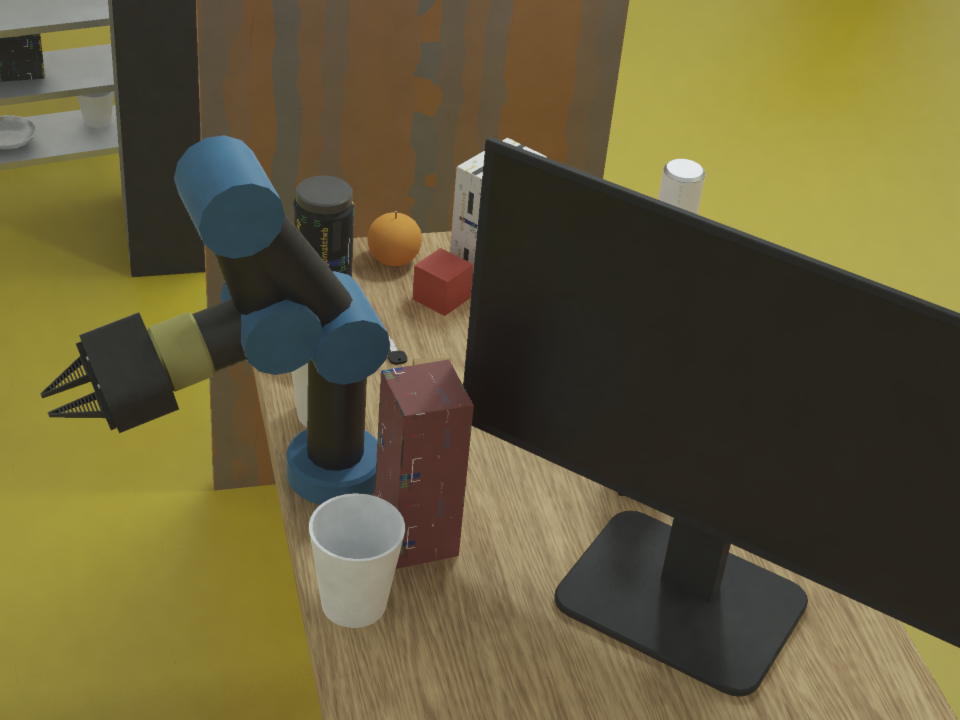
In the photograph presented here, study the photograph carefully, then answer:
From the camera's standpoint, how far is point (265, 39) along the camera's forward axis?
217.0 cm

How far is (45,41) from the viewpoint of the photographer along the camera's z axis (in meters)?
3.829

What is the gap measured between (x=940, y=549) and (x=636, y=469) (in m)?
0.295

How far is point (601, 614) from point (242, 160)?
56.0 cm

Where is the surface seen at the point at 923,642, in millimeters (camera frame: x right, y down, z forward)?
(701, 446, 2517)

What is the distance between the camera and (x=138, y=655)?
2373 millimetres

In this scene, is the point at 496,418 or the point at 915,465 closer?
the point at 915,465

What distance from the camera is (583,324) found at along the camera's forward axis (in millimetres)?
1474

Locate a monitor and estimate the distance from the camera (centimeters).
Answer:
(715, 416), 144.7 centimeters

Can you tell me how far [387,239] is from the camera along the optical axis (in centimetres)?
197.5

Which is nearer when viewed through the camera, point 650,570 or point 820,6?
point 650,570

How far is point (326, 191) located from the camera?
1.882 meters

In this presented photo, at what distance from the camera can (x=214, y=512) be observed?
262.1cm

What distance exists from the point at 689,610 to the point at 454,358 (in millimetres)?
458

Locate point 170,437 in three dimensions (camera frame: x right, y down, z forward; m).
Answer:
(-0.536, 0.134, 2.756)

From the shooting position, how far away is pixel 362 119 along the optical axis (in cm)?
228.3

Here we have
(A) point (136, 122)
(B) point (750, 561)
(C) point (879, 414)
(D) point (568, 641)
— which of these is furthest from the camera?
(A) point (136, 122)

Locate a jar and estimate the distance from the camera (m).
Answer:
[327,219], 1.870 m

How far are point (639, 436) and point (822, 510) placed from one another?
185 mm
